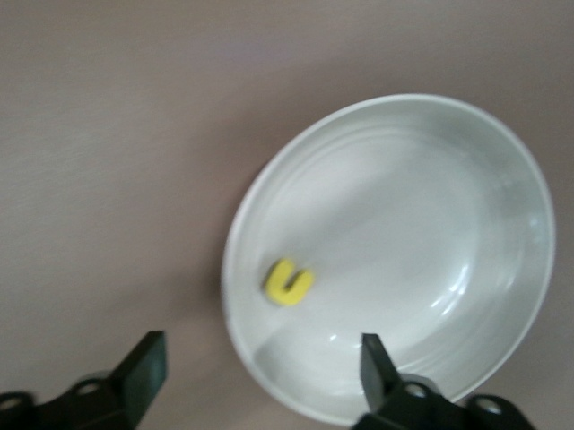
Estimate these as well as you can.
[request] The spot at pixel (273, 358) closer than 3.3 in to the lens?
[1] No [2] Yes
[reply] 1
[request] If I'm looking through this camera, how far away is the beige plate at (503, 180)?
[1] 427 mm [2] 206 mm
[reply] 2
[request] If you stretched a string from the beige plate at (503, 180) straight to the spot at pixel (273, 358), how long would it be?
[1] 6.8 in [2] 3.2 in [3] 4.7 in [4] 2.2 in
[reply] 1
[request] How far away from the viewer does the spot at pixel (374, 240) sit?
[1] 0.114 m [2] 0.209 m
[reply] 2
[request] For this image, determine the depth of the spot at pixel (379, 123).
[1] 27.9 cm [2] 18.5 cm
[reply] 2
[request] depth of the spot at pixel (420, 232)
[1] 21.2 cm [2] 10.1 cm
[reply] 1
